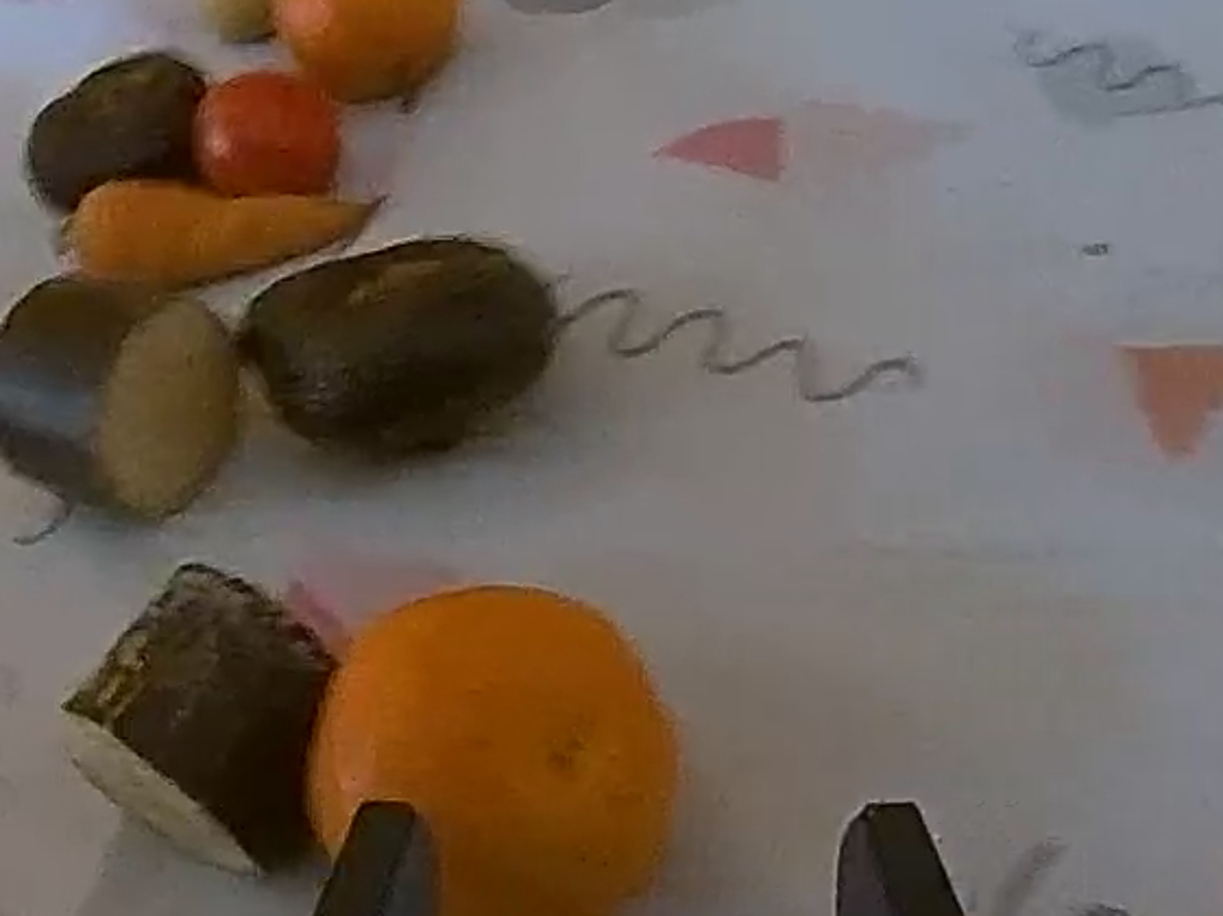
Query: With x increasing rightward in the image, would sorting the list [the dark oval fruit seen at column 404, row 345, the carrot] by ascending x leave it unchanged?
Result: No
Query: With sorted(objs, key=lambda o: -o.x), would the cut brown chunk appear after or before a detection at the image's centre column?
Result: After
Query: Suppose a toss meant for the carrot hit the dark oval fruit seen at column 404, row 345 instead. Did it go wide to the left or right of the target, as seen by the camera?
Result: Right
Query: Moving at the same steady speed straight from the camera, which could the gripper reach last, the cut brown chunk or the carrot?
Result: The carrot
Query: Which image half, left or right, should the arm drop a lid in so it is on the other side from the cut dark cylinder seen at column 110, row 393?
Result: Right
